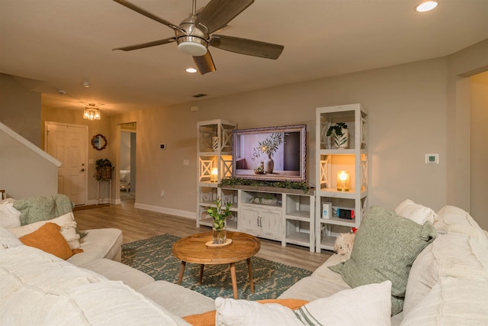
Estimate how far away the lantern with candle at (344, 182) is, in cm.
362.1
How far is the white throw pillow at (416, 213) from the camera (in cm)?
164.6
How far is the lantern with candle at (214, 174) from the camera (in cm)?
497.3
